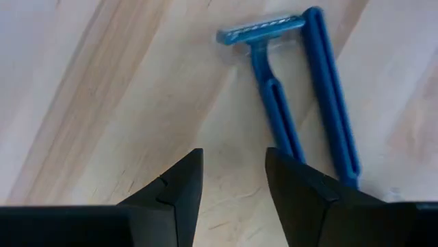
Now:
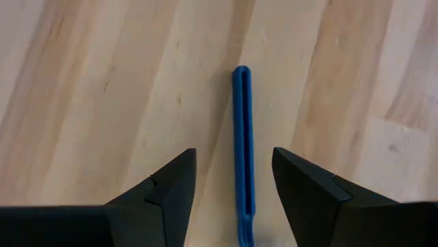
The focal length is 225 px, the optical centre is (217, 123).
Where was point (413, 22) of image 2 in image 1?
out of view
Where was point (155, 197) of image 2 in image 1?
on the gripper
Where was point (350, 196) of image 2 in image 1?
on the gripper
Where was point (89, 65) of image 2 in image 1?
out of view
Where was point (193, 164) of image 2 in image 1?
on the gripper
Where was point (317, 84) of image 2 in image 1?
out of view
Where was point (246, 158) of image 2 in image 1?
moved
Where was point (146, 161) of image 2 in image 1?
[234, 95]
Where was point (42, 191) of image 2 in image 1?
[117, 102]
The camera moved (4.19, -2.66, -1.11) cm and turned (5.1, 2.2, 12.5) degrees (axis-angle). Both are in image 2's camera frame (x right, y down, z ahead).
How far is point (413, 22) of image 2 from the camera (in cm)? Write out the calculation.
In image 1: out of view, so can't triangulate
Estimated depth ≈ 14.0 cm
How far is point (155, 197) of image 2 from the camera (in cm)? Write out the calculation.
In image 1: it moves with the camera, so can't triangulate
Estimated depth ≈ 6.1 cm
